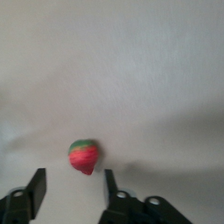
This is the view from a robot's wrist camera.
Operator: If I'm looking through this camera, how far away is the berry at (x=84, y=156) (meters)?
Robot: 0.187
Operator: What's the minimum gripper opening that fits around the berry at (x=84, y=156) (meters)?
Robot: 0.034
